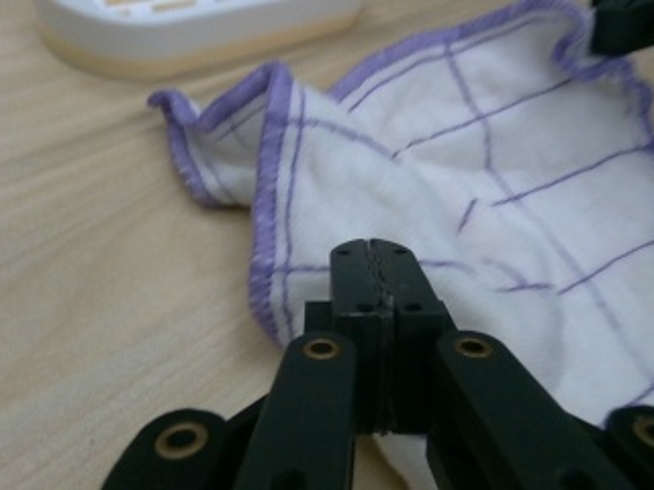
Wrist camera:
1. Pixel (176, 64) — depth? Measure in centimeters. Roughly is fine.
18
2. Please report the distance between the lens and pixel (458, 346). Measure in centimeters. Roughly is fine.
7
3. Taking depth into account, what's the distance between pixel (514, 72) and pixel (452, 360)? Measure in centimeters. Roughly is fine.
17
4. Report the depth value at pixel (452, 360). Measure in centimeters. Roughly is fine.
7
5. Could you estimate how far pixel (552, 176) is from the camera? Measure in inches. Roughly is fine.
8
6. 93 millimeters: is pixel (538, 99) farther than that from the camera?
Yes.
